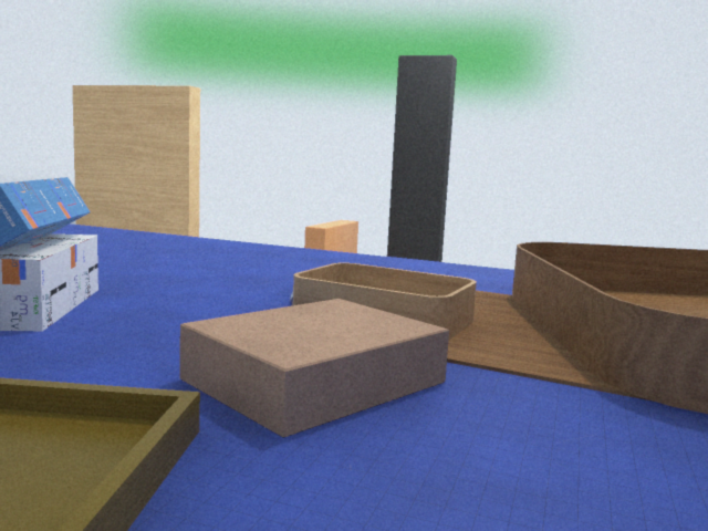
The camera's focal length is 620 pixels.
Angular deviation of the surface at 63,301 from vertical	0 degrees
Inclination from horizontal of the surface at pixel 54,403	90 degrees
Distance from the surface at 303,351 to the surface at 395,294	5.3 in
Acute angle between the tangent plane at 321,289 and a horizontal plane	90 degrees
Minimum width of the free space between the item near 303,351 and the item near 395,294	1.2 in
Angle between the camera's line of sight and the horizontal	10 degrees
